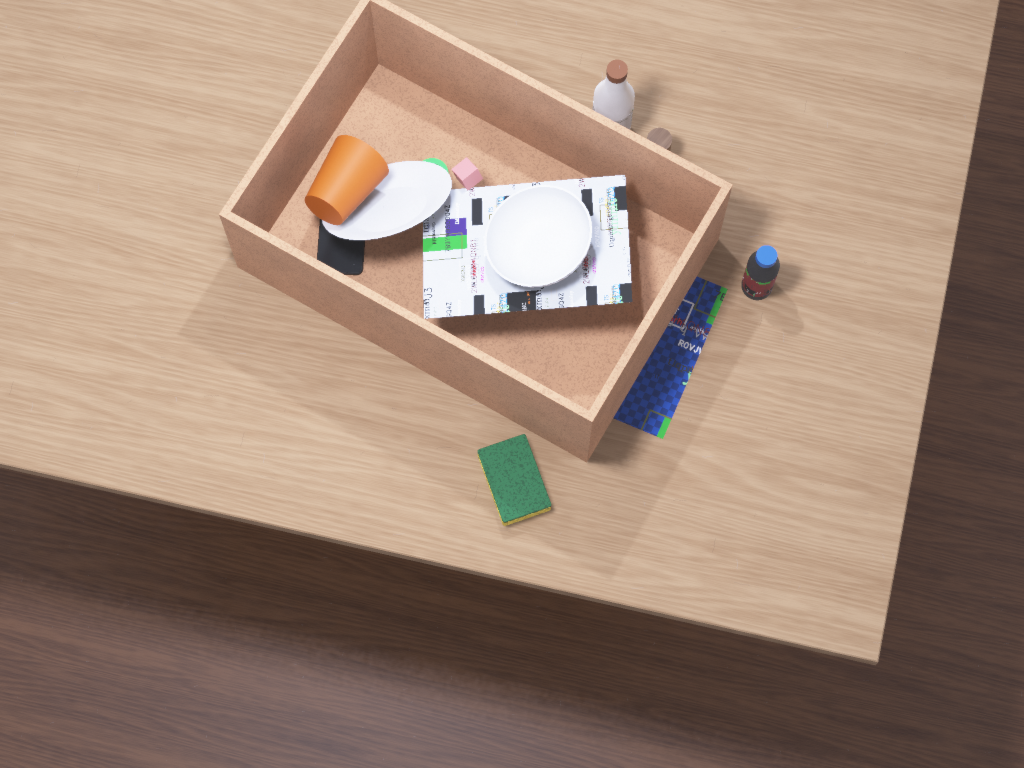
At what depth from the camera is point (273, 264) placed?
124.62 inches

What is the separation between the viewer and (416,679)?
3.86 m

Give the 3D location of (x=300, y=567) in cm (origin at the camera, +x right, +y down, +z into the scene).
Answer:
(-37.5, 32.6, 391.4)

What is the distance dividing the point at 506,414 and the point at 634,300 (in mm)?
262

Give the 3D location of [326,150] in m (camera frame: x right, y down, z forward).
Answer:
(-0.281, -0.354, 3.344)

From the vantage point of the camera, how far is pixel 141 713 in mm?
3840

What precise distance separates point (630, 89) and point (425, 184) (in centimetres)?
32.9

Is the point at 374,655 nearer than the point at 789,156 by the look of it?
No

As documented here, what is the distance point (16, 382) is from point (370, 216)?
0.58 meters

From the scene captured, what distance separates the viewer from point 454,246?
10.431 ft

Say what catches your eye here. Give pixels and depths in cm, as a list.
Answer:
- plate [397,202]: 321.4 cm

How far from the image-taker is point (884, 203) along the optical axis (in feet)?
10.90

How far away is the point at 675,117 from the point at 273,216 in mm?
630

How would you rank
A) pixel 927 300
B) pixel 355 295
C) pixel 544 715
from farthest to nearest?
pixel 544 715, pixel 927 300, pixel 355 295

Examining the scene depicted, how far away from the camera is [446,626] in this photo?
388.4 cm

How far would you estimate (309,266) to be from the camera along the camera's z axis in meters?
3.07

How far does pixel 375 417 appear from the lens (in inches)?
127.04

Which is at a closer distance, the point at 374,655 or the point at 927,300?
the point at 927,300
